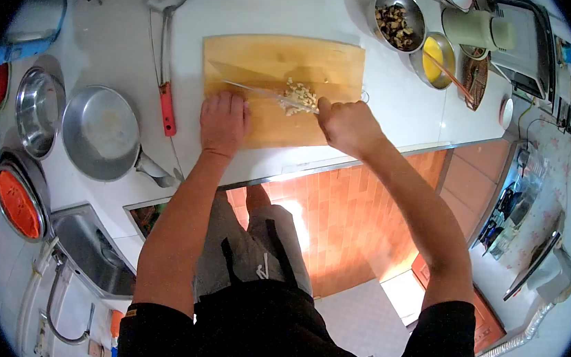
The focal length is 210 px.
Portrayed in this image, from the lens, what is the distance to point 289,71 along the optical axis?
1.263 feet

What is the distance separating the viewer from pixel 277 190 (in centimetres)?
140.4

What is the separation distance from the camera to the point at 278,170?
51.4 cm

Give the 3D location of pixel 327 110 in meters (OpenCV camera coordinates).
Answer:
(0.066, -0.109, 0.325)

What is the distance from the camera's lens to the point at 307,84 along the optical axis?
405mm

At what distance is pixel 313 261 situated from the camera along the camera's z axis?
198.6cm

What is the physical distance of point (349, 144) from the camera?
0.325m

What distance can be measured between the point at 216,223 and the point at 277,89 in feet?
1.547

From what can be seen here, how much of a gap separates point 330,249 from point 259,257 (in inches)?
59.93

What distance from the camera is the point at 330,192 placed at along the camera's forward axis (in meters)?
1.544

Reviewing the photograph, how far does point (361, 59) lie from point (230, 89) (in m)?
0.289

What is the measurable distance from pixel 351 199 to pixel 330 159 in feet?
3.812

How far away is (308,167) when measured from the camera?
1.738 ft

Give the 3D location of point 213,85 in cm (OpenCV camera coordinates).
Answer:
(-13.2, -17.1, 34.8)

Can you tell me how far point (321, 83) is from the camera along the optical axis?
1.345 ft

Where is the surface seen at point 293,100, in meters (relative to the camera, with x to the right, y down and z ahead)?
(0.016, -0.159, 0.416)
